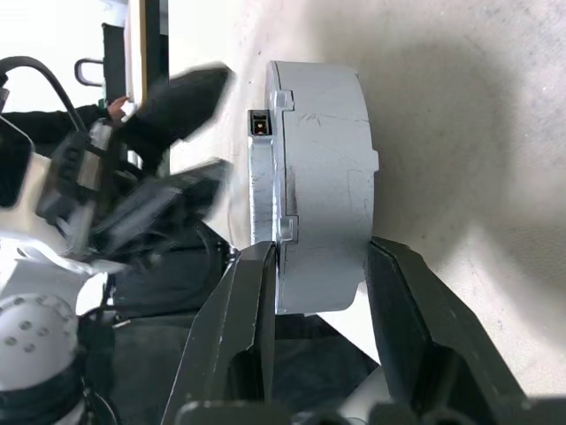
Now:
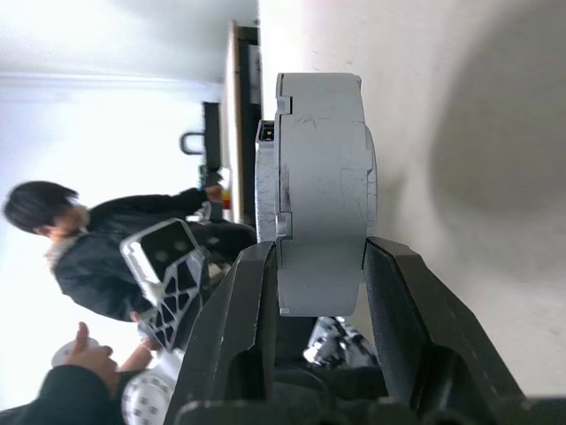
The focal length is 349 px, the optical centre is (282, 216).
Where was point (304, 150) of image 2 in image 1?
moved
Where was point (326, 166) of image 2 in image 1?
moved
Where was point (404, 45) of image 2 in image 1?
out of view
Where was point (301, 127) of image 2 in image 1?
moved
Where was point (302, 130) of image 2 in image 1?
moved
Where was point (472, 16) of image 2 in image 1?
out of view
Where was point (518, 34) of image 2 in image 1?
out of view
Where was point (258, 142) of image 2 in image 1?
on the gripper
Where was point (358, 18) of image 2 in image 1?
out of view
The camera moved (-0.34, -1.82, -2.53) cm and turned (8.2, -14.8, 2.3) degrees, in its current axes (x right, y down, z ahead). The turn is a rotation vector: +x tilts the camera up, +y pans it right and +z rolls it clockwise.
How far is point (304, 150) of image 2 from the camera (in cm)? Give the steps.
Same point in image 1: it moved, so can't triangulate
Depth by eye ≈ 9.4 cm
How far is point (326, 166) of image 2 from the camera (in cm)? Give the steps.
Same point in image 1: it moved, so can't triangulate
Depth by eye ≈ 9.3 cm
